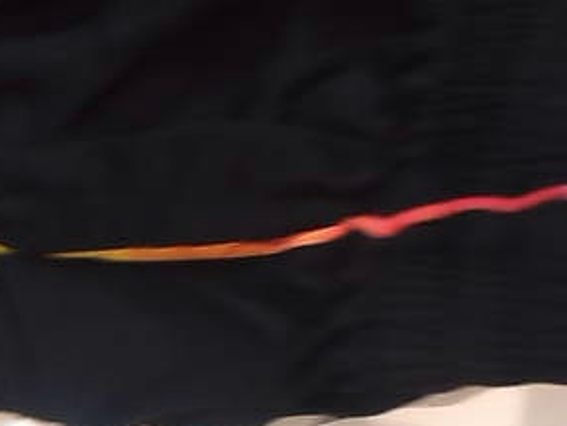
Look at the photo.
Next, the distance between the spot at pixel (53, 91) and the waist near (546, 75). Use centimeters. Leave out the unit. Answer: 15.8
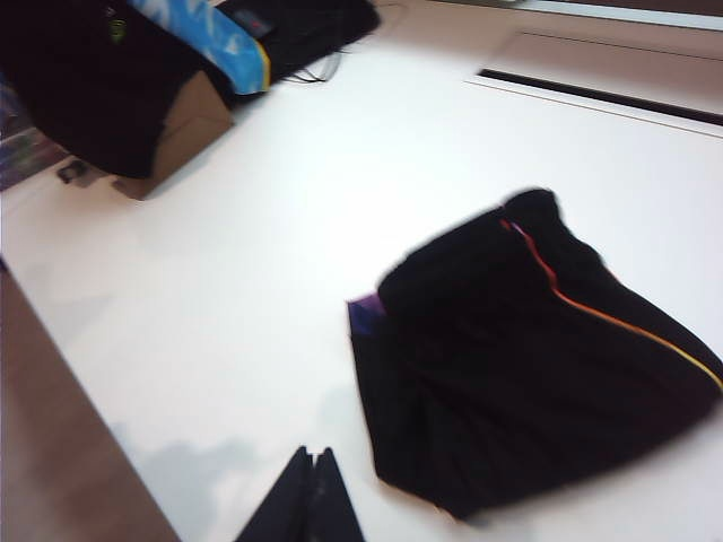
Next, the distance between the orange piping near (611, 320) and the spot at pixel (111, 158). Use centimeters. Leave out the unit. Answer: 61.6
